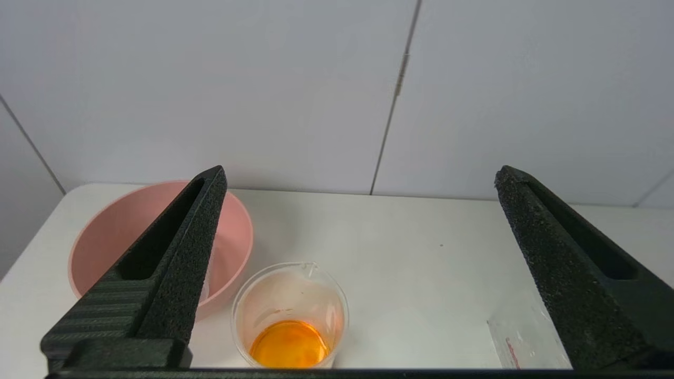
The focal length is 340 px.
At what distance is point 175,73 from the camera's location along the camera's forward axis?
33.4cm

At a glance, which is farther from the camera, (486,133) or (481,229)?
(481,229)

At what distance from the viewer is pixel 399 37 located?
32.2 centimetres

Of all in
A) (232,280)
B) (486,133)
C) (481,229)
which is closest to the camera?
(232,280)

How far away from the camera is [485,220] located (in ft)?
1.50

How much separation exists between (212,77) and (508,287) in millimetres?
396

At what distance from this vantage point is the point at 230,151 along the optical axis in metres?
0.41

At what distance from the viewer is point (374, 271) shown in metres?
0.39

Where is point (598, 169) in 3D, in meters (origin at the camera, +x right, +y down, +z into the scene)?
(0.358, -0.024, 0.454)

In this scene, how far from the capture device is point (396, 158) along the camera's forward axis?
42.8cm

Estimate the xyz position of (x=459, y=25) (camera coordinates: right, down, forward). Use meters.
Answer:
(0.119, -0.152, 0.318)

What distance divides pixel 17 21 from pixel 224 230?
0.26m

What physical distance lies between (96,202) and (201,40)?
0.25 meters

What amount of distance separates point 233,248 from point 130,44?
0.717 feet

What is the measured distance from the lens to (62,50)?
31.0cm

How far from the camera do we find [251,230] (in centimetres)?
32.1

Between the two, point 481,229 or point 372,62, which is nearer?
point 372,62

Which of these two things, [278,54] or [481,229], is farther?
[481,229]

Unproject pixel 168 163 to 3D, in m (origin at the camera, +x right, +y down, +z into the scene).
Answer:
(-0.203, -0.028, 0.417)

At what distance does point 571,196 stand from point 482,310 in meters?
0.25

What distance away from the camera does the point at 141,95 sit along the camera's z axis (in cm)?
34.7

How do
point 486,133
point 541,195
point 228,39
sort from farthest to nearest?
point 486,133 > point 228,39 > point 541,195

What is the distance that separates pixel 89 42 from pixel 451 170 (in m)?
0.42
